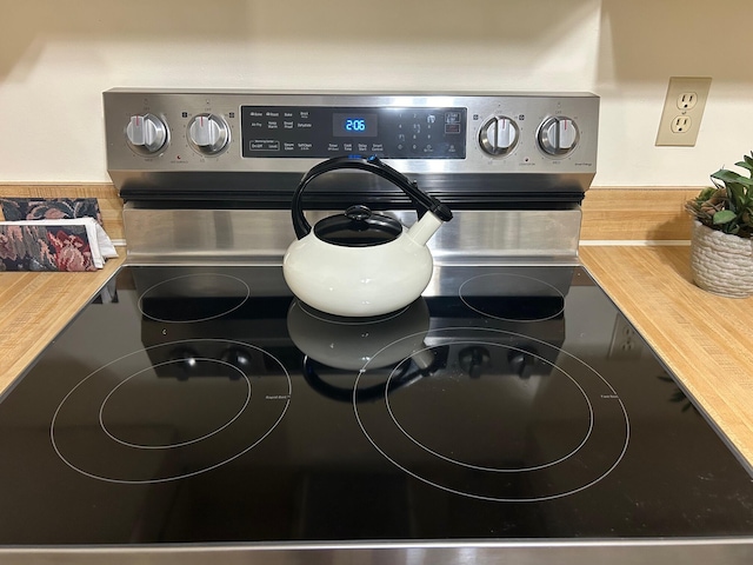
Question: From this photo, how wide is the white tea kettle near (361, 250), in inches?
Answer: approximately 8.7 in

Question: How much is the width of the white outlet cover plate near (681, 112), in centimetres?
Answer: approximately 6.3 cm

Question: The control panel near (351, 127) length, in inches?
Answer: approximately 28.7 in

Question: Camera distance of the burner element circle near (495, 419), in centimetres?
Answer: approximately 109.2 cm

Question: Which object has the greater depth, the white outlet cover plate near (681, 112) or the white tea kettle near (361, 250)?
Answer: the white outlet cover plate

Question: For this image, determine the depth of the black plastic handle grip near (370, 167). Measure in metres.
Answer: approximately 1.228 m

